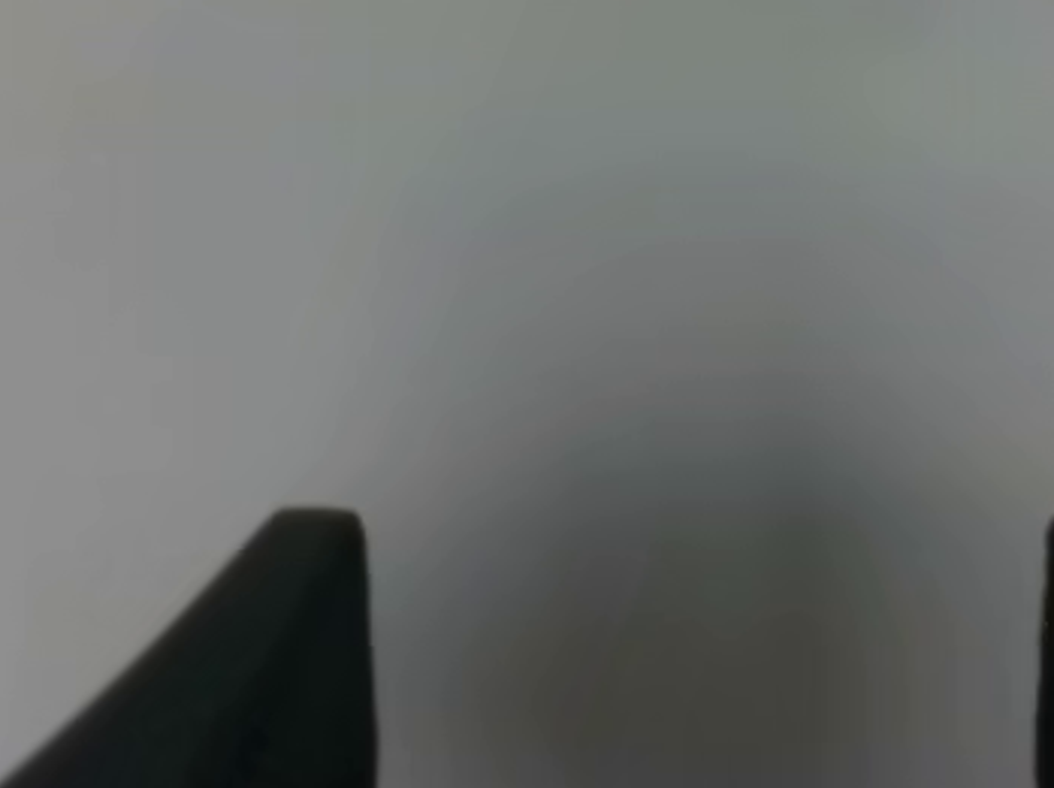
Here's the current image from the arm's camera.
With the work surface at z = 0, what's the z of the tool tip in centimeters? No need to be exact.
21 cm

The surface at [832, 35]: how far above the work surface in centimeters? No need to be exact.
0 cm

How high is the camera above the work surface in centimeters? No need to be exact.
33 cm

